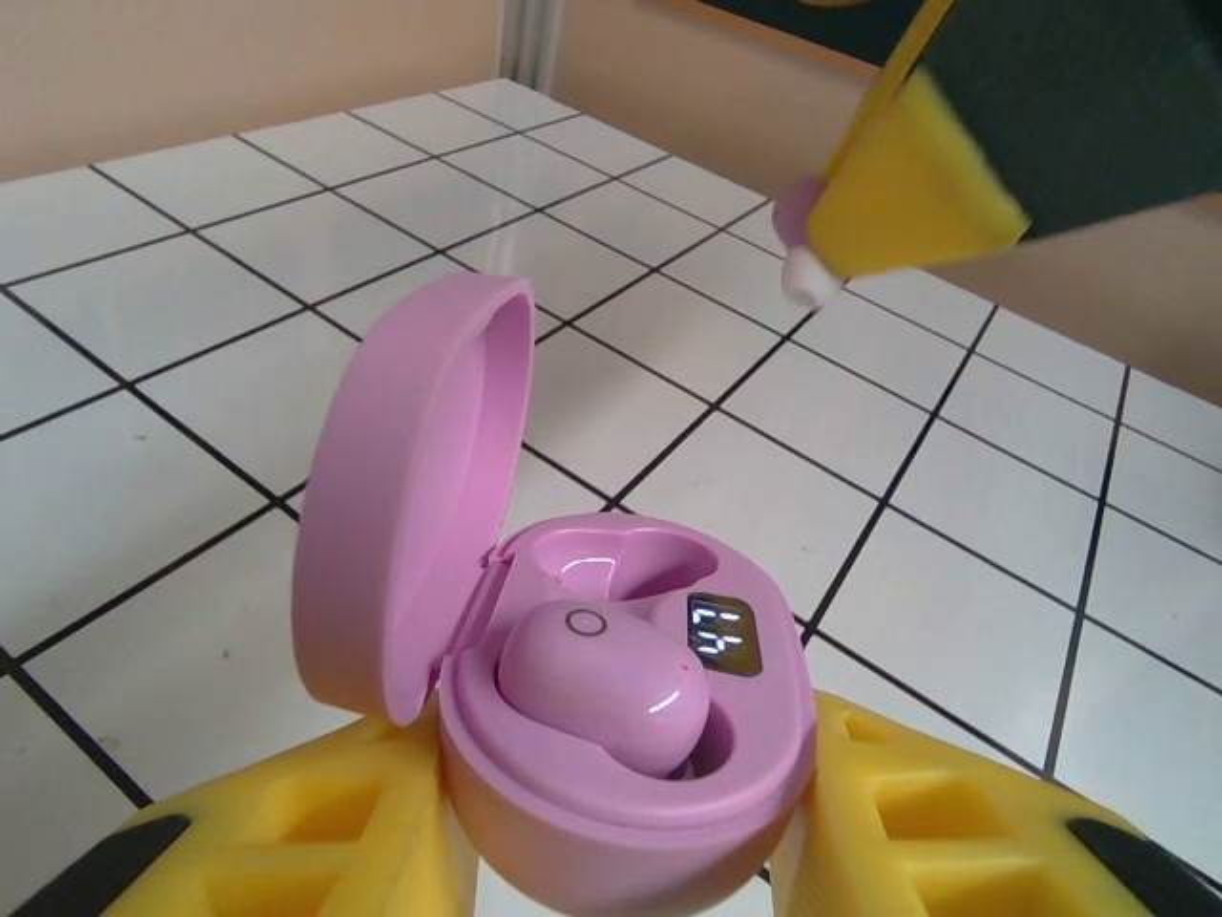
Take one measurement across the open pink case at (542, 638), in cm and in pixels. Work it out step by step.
Physical span ≈ 5.6 cm
Edges: (338, 389), (743, 882)
Span in pixels = sqrt((743 - 338)^2 + (882 - 389)^2) = 638 px
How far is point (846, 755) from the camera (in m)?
0.072
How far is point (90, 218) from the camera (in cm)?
42.0
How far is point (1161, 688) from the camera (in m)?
0.325
